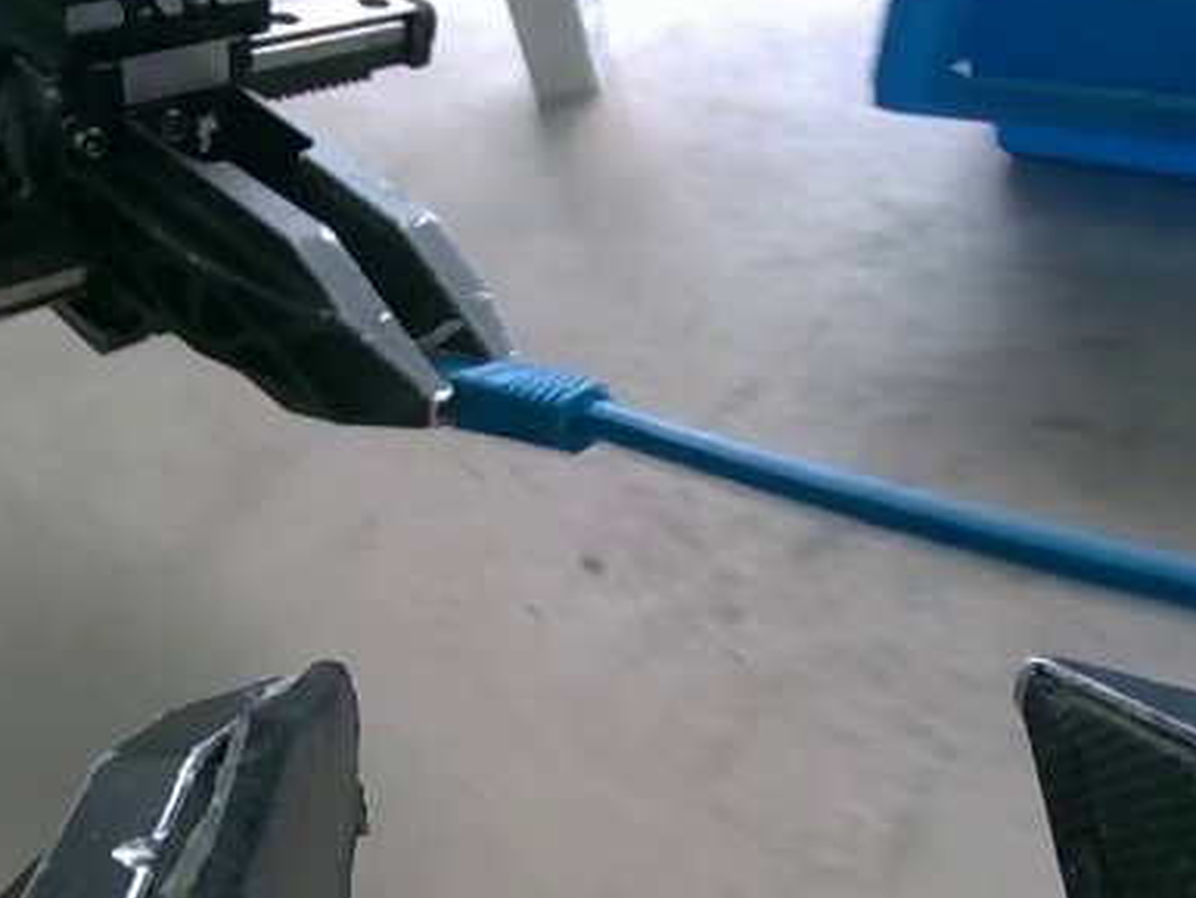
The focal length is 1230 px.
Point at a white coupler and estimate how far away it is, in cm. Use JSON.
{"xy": [548, 13], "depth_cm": 29.5}
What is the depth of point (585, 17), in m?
0.30
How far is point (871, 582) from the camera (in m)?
0.19
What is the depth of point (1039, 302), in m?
0.22
